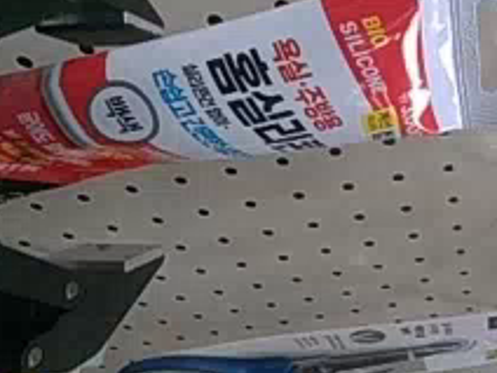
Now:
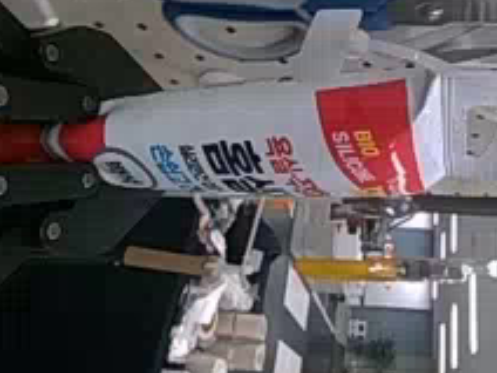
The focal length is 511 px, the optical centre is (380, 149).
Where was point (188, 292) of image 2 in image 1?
out of view
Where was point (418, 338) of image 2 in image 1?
out of view
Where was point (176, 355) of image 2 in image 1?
out of view
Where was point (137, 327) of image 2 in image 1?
out of view
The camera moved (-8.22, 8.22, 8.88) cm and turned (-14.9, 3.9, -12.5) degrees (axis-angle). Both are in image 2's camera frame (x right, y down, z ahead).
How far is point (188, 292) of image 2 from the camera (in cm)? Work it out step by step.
Match in image 1: out of view, so can't triangulate
Estimated depth ≈ 131.2 cm
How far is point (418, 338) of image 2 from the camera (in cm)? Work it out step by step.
Match in image 1: out of view, so can't triangulate
Estimated depth ≈ 501.0 cm
